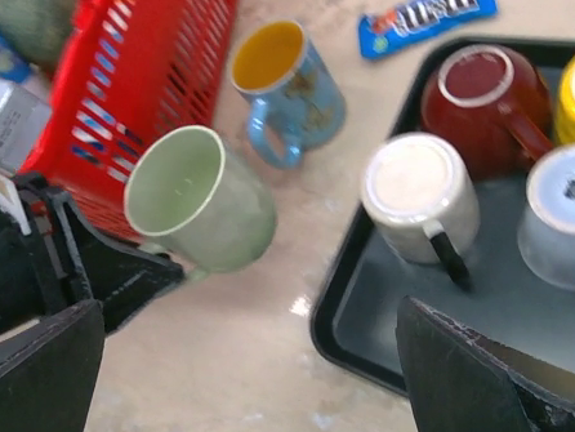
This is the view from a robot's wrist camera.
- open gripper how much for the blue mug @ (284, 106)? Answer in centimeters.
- Something like 8.8 cm.
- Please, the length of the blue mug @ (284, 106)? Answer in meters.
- I'd guess 0.131 m.
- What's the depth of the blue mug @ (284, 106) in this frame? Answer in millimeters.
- About 485 mm.
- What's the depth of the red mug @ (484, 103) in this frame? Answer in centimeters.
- Looks like 39.8 cm.
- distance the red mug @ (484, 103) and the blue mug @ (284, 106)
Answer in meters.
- Around 0.177 m.
